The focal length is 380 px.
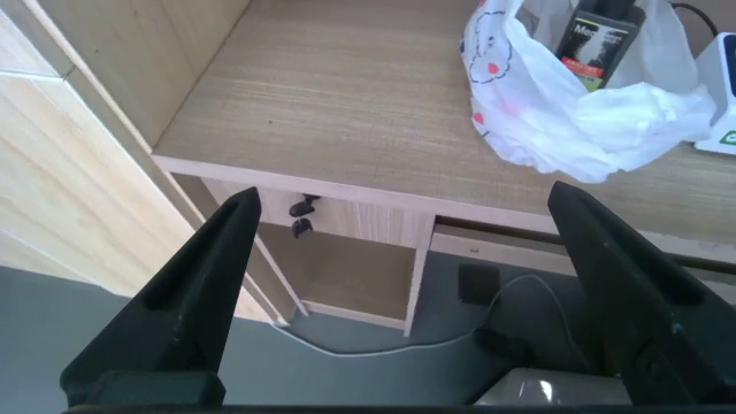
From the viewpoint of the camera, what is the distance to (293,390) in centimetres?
94.0

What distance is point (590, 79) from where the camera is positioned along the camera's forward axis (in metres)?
0.41

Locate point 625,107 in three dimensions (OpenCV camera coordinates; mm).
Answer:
(178, -75, 257)

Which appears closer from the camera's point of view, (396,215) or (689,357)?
(689,357)

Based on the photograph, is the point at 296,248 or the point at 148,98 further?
the point at 296,248

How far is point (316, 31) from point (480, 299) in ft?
2.63

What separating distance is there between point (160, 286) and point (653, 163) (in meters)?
0.47

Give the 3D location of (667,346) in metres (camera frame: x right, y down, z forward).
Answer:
(0.063, 0.027, 0.078)

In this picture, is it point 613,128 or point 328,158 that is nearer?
point 613,128

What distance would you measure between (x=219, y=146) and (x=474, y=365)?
83.2 cm

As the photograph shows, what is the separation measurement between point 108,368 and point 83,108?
0.37 m

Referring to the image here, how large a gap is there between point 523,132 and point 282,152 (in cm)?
24.5

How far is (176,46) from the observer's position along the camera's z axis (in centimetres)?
42.8

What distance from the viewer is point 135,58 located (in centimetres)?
37.5

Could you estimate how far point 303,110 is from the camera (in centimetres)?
44.1

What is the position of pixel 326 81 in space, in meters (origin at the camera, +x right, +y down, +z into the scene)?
(-0.051, -0.168, 0.467)

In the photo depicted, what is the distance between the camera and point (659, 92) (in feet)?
0.83

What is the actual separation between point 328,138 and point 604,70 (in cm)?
30.3

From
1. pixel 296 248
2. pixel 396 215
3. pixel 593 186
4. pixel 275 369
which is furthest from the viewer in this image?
pixel 275 369

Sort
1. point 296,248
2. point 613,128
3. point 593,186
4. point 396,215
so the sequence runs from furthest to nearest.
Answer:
point 296,248 > point 396,215 > point 593,186 > point 613,128

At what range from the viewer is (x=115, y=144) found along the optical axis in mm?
386

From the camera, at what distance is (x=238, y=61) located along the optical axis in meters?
0.49

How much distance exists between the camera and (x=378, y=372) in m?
0.96
